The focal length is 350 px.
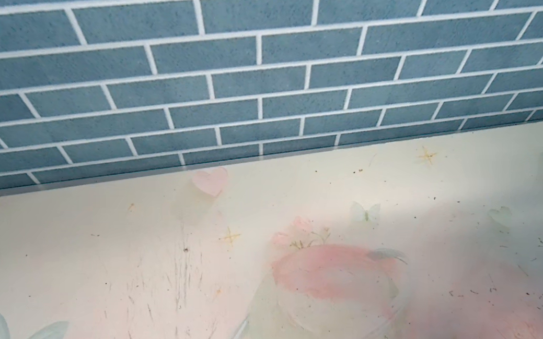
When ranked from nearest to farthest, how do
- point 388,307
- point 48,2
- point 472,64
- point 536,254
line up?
point 48,2
point 388,307
point 536,254
point 472,64

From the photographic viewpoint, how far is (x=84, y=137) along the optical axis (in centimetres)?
50.8

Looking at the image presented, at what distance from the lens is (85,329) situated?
1.317 feet

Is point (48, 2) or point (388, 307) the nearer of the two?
point (48, 2)

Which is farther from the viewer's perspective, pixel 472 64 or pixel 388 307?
pixel 472 64

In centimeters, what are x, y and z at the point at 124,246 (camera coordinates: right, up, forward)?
(-19.8, -10.0, 46.8)

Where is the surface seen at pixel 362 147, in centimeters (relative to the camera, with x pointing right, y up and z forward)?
(14.4, 2.6, 57.2)

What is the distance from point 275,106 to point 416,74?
7.94 inches

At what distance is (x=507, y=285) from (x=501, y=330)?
0.062m

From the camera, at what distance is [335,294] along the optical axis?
1.397 ft

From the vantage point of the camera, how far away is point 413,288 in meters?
0.431

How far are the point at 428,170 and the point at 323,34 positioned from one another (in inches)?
9.88

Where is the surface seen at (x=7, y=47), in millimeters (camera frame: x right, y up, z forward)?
(-273, 112, 406)

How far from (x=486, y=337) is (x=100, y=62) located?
547 mm

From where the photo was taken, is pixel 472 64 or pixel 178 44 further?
pixel 472 64

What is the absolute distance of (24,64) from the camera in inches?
16.62

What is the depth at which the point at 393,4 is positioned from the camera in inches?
17.37

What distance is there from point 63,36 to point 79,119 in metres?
0.110

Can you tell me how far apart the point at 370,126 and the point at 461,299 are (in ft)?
0.928

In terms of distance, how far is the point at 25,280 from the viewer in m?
0.439

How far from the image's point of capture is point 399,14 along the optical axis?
45.1 cm

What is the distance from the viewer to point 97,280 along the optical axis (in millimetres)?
439

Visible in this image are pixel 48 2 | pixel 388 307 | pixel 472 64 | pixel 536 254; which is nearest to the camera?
pixel 48 2
